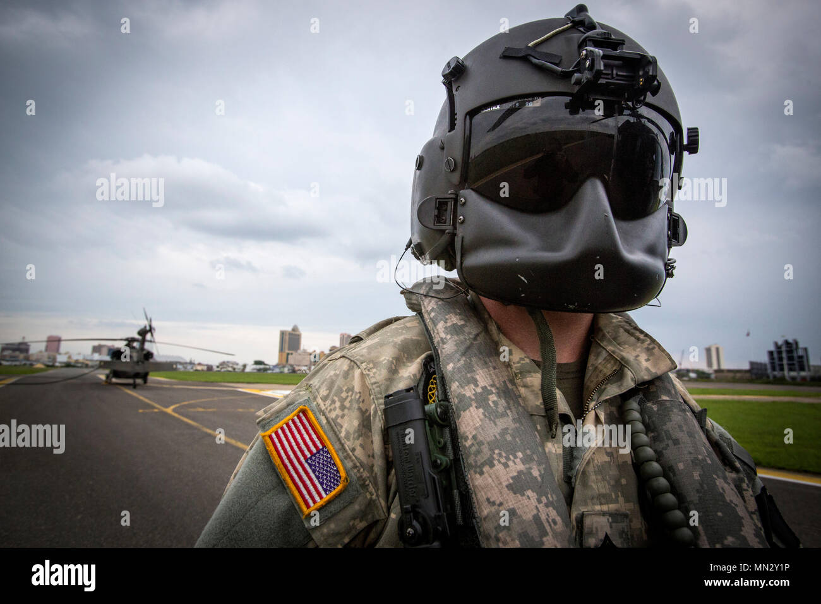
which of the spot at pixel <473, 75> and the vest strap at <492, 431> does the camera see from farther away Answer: the spot at pixel <473, 75>
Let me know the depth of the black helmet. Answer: about 52.7 cm
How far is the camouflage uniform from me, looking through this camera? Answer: about 48.2 cm
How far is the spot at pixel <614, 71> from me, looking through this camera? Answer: about 52.5 cm
